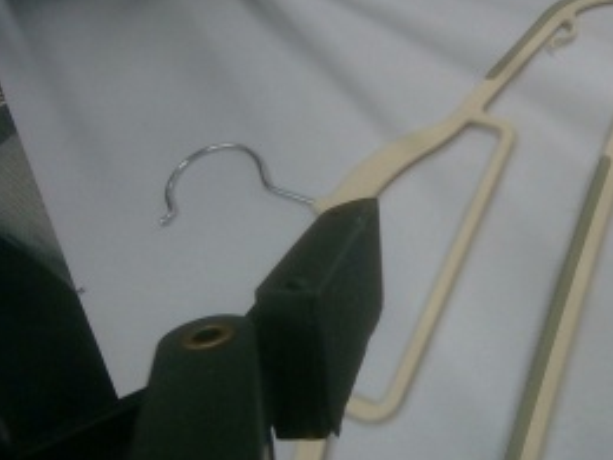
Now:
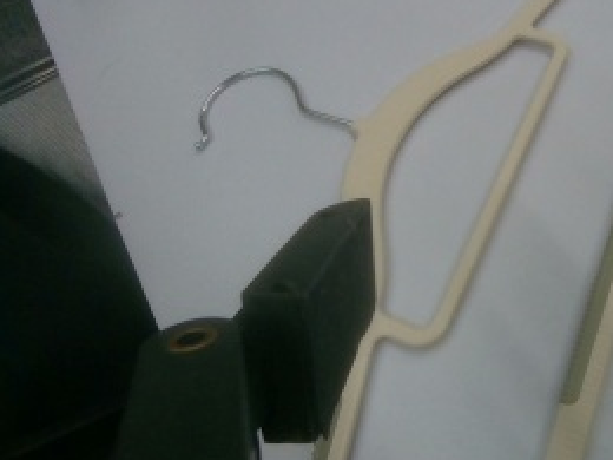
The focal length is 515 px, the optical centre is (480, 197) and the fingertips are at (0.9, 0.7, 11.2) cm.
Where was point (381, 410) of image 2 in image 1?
out of view
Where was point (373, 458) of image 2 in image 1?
out of view
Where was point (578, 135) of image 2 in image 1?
[523, 215]
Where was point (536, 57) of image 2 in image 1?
[485, 140]
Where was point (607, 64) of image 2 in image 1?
[549, 148]
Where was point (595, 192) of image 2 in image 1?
[537, 270]
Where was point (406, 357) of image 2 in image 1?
[362, 432]
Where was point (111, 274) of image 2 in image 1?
[74, 354]
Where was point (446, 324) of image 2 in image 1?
[399, 398]
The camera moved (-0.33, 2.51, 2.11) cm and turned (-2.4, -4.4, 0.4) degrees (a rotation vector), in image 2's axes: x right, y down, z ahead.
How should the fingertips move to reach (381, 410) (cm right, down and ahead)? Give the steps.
Same point in image 1: out of view, so can't triangulate
Depth ≈ 17.4 cm
Right of the camera = (x - centre x) * depth / focal length = (381 - 480) * 17.4 / 515 = -3.3 cm
Down from the camera = (y - centre y) * depth / focal length = (410 - 197) * 17.4 / 515 = 7.2 cm
From the fingertips = (right, down, depth) - fingertips = (-3.3, 7.2, 17.4) - (0.9, 0.7, 11.2) = (-4.2, 6.5, 6.2) cm
Is that point where the fingertips would close? no
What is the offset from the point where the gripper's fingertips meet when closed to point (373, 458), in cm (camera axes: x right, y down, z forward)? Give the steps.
Same point in image 1: out of view, so can't triangulate
Depth ≈ 16.7 cm
Right of the camera = (x - centre x) * depth / focal length = (373 - 480) * 16.7 / 515 = -3.5 cm
Down from the camera = (y - centre y) * depth / focal length = (458 - 197) * 16.7 / 515 = 8.5 cm
From the fingertips = (right, down, depth) - fingertips = (-3.5, 8.5, 16.7) - (0.9, 0.7, 11.2) = (-4.4, 7.8, 5.5) cm
Is that point where the fingertips would close? no
